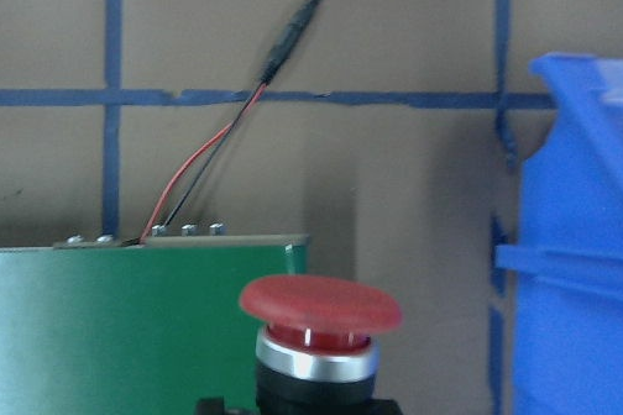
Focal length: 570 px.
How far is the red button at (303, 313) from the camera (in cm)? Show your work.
True span ≈ 4.1 cm
Edges: (243, 308), (399, 321)
Span in pixels = √((399 − 243)² + (321 − 308)²) = 157 px
Distance = focal length × true span / span in pixels = 570 × 4.1 / 157 = 14.9 cm
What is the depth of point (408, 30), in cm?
38.6
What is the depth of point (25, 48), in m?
0.377
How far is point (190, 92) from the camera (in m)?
0.382
